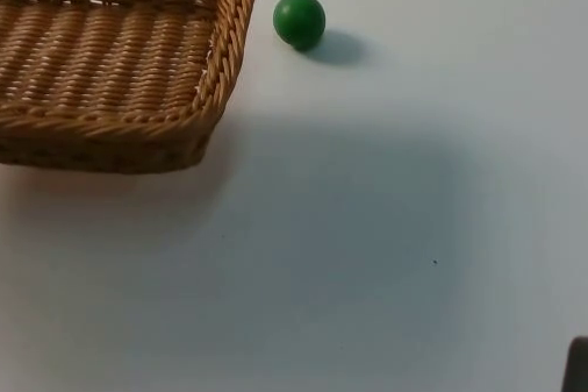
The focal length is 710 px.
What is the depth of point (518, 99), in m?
0.558
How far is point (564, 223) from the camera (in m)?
0.478
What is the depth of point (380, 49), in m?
0.598
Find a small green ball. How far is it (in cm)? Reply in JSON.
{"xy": [298, 19], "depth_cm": 56.8}
